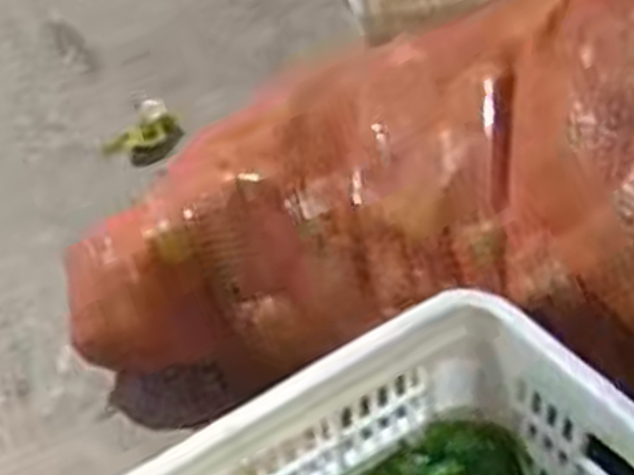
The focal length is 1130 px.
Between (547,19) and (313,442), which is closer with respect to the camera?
(313,442)

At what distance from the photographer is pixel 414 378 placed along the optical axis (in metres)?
0.81

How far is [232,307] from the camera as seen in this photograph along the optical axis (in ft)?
3.26

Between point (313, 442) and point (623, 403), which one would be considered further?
point (313, 442)

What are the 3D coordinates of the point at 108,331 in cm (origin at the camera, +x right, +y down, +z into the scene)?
(-19.0, 8.7, 105.4)

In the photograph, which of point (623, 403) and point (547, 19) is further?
point (547, 19)

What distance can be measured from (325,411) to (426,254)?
0.20 meters

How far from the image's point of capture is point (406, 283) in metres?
0.93

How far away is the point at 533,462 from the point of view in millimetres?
816

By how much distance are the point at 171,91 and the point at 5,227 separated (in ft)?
1.28

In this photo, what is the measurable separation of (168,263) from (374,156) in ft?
0.67

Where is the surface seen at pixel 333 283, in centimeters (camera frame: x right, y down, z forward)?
(1.5, 4.0, 96.6)

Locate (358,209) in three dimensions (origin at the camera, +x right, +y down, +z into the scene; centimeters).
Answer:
(3.5, -2.3, 95.5)

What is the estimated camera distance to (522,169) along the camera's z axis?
33.15 inches

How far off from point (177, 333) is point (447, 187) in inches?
11.20

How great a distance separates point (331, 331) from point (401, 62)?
24.3 cm

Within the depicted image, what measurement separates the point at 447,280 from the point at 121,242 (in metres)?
0.30

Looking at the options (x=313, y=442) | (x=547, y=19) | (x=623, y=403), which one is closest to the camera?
(x=623, y=403)

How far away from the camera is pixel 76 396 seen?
1097mm

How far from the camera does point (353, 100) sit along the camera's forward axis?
1.00m

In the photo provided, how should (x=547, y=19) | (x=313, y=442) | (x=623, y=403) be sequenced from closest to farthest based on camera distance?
(x=623, y=403)
(x=313, y=442)
(x=547, y=19)

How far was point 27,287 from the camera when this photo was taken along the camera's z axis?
46.75 inches

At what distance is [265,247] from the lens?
3.208ft
